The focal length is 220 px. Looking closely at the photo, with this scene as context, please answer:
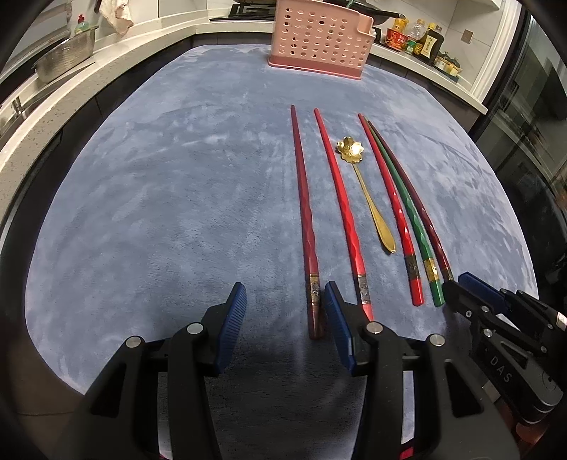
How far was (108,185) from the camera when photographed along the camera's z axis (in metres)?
0.149

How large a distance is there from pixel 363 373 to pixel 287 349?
0.192 ft

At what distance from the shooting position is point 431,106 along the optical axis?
367 mm

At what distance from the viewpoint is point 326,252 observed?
14.6 cm

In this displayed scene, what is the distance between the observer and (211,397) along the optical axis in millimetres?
91

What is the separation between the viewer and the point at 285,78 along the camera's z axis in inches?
11.20

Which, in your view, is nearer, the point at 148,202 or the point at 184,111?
the point at 148,202

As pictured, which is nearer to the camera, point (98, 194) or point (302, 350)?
point (302, 350)

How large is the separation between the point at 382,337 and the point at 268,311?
71 millimetres

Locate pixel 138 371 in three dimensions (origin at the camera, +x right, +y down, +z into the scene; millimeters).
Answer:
(-49, 48, 49)

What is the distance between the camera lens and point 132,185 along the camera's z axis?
152 millimetres

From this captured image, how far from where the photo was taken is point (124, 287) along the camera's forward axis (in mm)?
113

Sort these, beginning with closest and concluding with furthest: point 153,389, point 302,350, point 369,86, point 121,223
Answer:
point 153,389
point 302,350
point 121,223
point 369,86

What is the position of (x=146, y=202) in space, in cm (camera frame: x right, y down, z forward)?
(-10.8, -2.1, 14.6)

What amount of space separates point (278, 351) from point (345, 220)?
10.3 cm

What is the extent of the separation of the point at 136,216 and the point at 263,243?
100 mm

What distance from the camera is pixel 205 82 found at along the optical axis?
0.841 feet

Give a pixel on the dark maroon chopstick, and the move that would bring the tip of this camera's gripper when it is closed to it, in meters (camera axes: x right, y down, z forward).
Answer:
(307, 226), offset (0.016, -0.037, 0.021)
